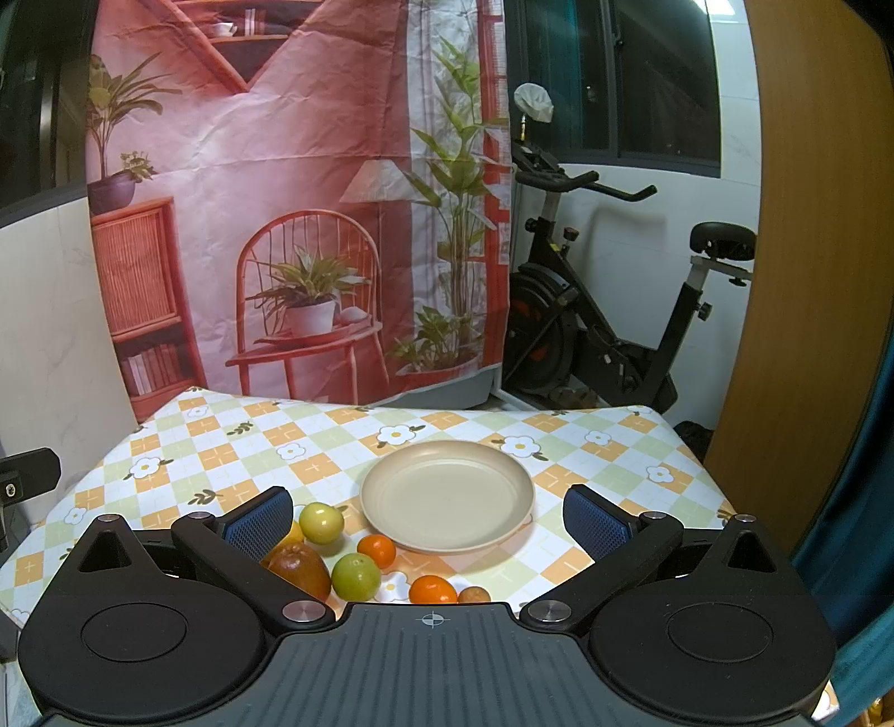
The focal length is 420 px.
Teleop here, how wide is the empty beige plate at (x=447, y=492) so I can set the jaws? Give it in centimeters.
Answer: 19.4 cm
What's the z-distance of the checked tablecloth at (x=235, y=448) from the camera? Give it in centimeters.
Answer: 57.4 cm
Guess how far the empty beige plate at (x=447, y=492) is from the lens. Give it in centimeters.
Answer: 48.1 cm
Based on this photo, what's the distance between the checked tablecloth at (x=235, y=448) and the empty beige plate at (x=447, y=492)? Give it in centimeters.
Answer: 32.6 cm
